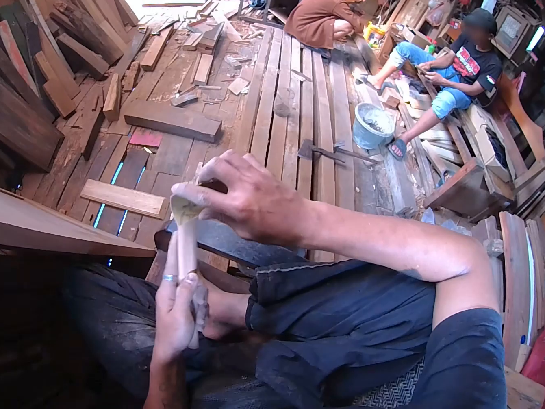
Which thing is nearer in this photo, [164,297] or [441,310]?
[441,310]

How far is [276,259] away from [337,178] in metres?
0.901

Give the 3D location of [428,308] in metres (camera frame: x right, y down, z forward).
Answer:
(0.198, 0.128, 0.247)

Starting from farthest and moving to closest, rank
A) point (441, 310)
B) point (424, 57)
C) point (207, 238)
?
1. point (424, 57)
2. point (207, 238)
3. point (441, 310)

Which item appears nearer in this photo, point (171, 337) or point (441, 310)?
point (441, 310)

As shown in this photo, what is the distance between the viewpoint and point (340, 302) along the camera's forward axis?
1.128ft

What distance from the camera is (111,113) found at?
1145 mm

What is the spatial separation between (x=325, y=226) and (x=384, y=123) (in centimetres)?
146.7

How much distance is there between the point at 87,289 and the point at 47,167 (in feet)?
3.589

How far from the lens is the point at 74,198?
3.137 ft

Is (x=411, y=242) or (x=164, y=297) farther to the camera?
(x=164, y=297)

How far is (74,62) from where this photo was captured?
1115 mm

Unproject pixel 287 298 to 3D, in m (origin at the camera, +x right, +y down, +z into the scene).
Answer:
(0.028, 0.161, 0.408)

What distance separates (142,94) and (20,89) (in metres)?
0.822

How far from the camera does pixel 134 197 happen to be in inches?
39.35

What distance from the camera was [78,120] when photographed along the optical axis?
3.644ft

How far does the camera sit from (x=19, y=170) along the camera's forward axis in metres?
0.853

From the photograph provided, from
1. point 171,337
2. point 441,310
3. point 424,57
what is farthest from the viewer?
point 424,57

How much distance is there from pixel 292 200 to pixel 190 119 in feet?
3.701

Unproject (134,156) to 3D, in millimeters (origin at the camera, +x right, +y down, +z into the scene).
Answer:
(-724, -252, 1157)

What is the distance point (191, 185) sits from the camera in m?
0.278

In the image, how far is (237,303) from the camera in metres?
0.457

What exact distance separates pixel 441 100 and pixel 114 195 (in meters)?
1.818
